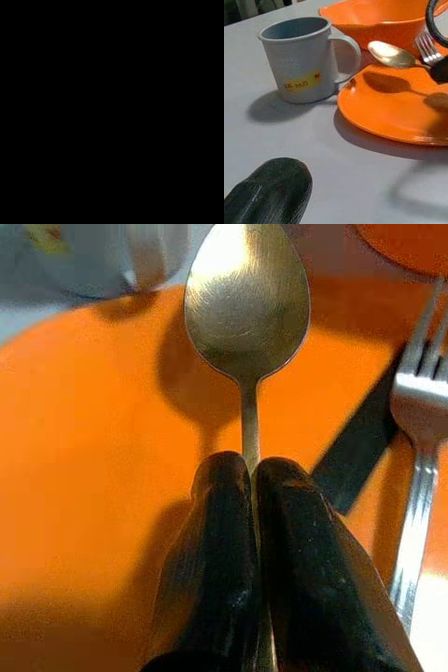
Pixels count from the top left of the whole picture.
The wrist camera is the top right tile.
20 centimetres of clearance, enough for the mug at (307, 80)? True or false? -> true
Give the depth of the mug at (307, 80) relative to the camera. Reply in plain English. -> The camera's distance to the mug at (307, 80) comes out to 34.6 centimetres.
